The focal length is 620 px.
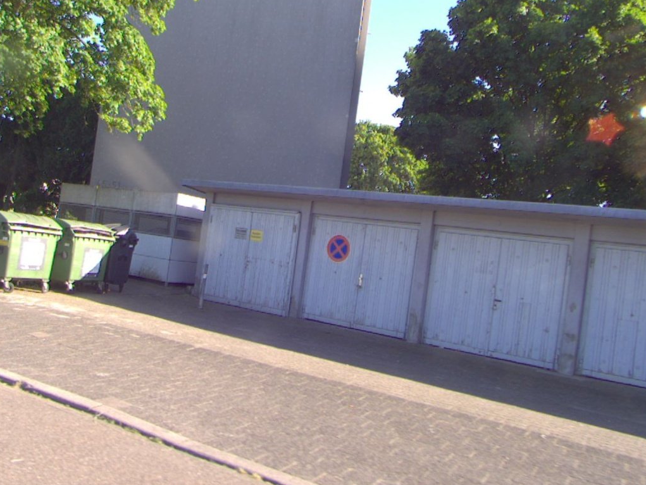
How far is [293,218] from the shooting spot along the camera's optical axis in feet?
46.1

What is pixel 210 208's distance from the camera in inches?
605

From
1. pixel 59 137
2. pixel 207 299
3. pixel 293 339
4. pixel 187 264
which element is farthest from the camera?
pixel 59 137

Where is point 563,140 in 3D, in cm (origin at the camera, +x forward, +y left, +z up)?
(2415, -897, 367)

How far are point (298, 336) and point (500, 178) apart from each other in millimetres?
17749

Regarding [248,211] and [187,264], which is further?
[187,264]

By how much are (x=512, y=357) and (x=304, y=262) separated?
4.76 metres

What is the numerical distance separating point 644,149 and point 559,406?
48.1 ft

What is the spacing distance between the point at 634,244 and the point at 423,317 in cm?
390

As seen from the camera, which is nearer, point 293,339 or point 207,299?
point 293,339

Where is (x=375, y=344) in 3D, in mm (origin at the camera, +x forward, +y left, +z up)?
(11750, -966, -1834)

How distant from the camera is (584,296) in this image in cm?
1113

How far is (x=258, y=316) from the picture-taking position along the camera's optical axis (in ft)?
44.4

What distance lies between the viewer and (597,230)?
1115 centimetres

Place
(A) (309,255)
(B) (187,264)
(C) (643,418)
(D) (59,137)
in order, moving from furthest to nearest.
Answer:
(D) (59,137)
(B) (187,264)
(A) (309,255)
(C) (643,418)

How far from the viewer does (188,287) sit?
55.5 ft

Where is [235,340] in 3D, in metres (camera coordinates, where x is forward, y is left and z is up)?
(9.76, 1.40, -1.48)

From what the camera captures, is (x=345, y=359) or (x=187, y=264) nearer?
(x=345, y=359)

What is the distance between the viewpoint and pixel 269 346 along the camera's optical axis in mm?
9739

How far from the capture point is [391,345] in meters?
12.0

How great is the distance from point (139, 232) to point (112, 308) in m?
5.53

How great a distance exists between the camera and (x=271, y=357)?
8661 millimetres

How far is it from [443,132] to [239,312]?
42.5ft
